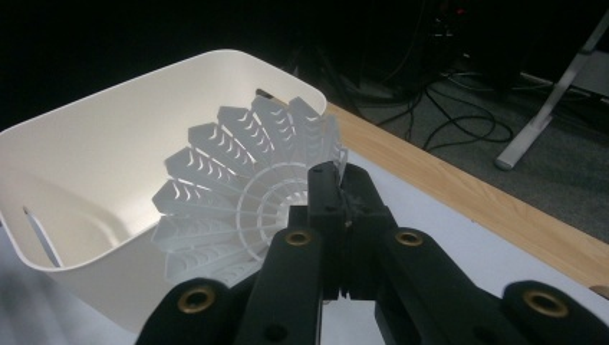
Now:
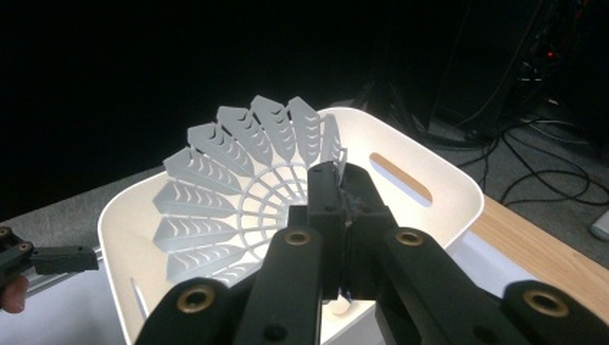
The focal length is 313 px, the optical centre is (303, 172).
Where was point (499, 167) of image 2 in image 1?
[422, 118]
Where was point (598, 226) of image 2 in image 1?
[500, 159]
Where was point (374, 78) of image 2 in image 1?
[300, 43]
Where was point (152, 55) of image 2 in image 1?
[56, 29]
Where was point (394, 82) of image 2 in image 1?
[320, 45]
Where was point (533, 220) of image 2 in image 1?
[451, 161]
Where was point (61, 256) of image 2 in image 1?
moved
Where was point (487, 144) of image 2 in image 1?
[412, 98]
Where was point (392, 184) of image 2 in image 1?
hidden
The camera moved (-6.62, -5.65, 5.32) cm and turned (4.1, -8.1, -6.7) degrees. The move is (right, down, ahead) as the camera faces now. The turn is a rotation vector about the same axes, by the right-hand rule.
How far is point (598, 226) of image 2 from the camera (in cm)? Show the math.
Match in image 1: (500, 159)
Lens distortion: small
With the camera's turn undone = (500, 159) rotated by (-4.1, 8.1, 6.7) degrees = (568, 210)
Disparity in x = 568 - 598 = -30 px
Pixels from centre = 568 - 303 = 265 px
Depth = (focal length * move right - pixels from centre * move ahead) / disparity = (313 * (-6.62) - 265 * 5.32) / (-30) = (-2072.06 - 1409.8) / (-30) = -3481.86 / (-30) = 116.1 cm
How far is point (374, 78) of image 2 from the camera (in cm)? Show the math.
Match in image 1: (300, 43)
Lens distortion: small
With the camera's turn undone = (300, 43) rotated by (-4.1, 8.1, 6.7) degrees = (358, 70)
Disparity in x = 358 - 374 = -16 px
Pixels from centre = 358 - 303 = 55 px
Depth = (focal length * move right - pixels from centre * move ahead) / disparity = (313 * (-6.62) - 55 * 5.32) / (-16) = (-2072.06 - 292.6) / (-16) = -2364.66 / (-16) = 147.8 cm
